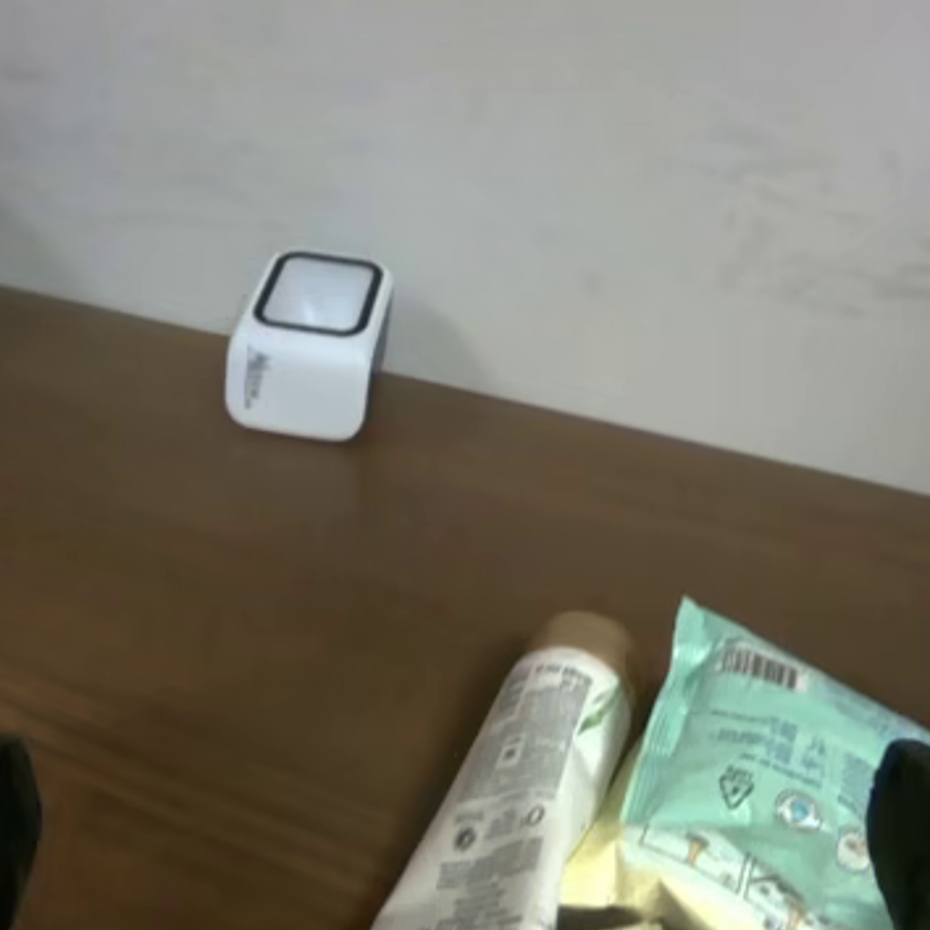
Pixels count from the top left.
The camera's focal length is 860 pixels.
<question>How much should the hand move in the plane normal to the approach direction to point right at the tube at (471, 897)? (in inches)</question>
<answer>In the gripper frame, pointing the fingers straight at the tube at (471, 897) calls for a shift of 0.2 inches right and 5.5 inches down.</answer>
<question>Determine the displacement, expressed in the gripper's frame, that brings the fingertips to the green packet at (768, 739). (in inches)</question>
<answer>Shift 3.7 inches right, 4.2 inches down and 4.9 inches forward.</answer>
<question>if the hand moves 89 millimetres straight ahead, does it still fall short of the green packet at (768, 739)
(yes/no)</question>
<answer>yes</answer>
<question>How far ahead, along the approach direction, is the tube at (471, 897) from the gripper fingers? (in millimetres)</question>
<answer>About 97 millimetres, forward only.</answer>
